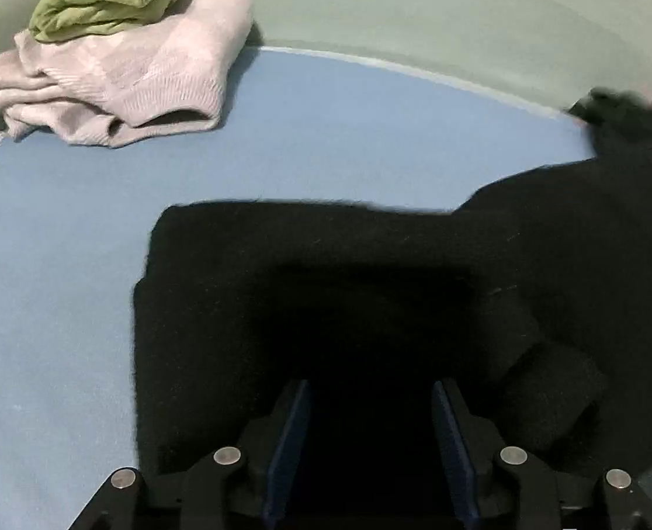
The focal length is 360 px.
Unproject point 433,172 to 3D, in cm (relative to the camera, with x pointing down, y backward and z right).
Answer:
(-7.0, -25.3, 7.8)

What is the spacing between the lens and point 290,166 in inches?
9.14

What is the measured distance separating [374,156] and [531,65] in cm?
33.8

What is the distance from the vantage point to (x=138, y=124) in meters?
0.22

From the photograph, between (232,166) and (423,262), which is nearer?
(423,262)

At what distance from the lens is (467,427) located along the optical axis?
0.256ft

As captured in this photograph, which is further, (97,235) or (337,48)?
(337,48)

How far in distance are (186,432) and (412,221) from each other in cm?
11.5

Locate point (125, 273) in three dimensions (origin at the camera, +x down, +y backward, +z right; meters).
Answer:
(0.002, -0.160, -0.100)

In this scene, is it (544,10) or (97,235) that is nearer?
(97,235)

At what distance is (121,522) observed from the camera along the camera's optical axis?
4.9 cm

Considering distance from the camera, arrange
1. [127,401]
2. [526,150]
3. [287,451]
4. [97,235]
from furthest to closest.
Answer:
[526,150] → [97,235] → [127,401] → [287,451]

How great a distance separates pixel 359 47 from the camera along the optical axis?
39.8 centimetres

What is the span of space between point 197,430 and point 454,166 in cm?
25.5

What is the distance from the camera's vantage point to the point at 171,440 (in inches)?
3.72

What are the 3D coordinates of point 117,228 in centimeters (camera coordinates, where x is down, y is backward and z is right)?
(-2.2, -17.8, -11.9)

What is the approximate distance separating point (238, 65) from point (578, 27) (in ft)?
1.48

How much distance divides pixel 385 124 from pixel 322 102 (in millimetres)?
62

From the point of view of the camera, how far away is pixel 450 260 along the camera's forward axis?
13.4cm

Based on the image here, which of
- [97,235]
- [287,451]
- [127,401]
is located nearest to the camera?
[287,451]

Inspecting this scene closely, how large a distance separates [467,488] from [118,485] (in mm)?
77

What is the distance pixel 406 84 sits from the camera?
0.37 m

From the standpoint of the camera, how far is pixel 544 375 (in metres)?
0.11
